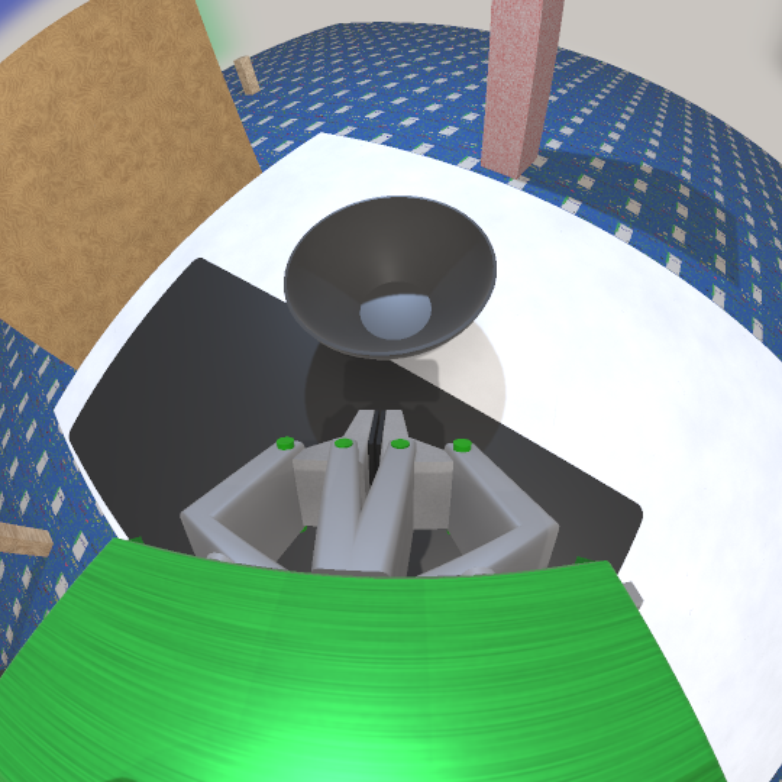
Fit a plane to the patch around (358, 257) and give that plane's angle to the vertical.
41 degrees
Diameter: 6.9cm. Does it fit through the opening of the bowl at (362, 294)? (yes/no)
yes
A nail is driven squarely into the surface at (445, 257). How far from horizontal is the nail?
39 degrees
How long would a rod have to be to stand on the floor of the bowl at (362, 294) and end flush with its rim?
5.6cm
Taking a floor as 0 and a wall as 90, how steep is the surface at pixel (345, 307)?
45 degrees
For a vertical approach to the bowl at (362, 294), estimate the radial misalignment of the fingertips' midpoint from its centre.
12.8cm
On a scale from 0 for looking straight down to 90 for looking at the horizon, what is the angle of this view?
23 degrees
